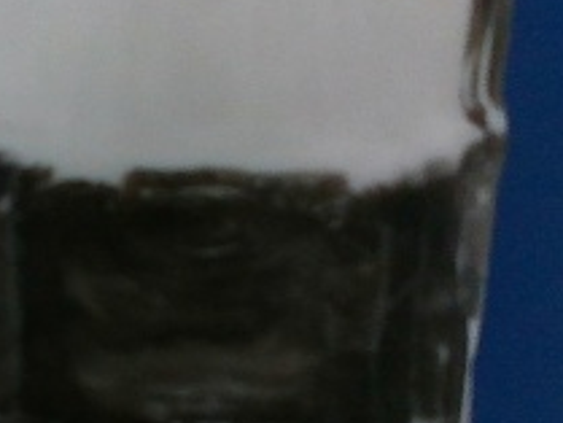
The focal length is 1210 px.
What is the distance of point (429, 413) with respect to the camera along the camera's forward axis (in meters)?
0.134

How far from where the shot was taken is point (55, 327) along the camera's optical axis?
7.1 centimetres

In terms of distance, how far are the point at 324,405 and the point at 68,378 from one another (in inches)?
0.61

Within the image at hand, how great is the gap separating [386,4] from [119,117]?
0.017 meters

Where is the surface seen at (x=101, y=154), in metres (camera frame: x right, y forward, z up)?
(-0.010, 0.071, 0.003)

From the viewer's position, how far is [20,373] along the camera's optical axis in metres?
0.071

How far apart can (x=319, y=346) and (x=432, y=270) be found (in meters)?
0.057

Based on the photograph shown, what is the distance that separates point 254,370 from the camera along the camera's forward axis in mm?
73

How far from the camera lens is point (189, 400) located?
0.072 metres

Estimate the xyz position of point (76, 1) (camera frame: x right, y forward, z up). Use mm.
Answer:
(-12, 72, 12)

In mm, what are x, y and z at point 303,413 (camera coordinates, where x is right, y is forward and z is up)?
(1, 74, -12)

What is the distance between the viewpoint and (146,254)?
0.234ft

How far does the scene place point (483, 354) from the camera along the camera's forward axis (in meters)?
0.137

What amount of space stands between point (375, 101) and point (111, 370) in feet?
0.073

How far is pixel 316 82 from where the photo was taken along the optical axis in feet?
0.239

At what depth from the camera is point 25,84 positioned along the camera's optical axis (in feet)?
0.235

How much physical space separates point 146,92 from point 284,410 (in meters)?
0.021
